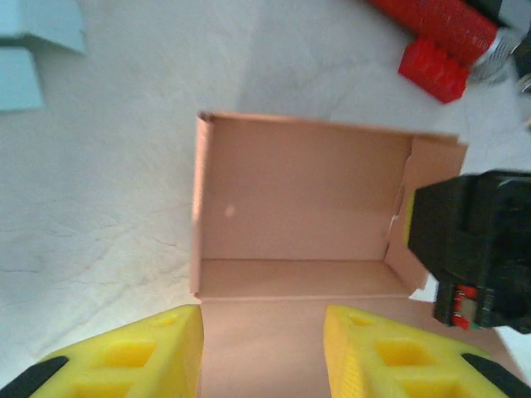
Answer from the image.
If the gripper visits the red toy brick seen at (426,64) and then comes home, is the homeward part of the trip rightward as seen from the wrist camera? no
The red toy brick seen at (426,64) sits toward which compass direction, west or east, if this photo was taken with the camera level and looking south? west
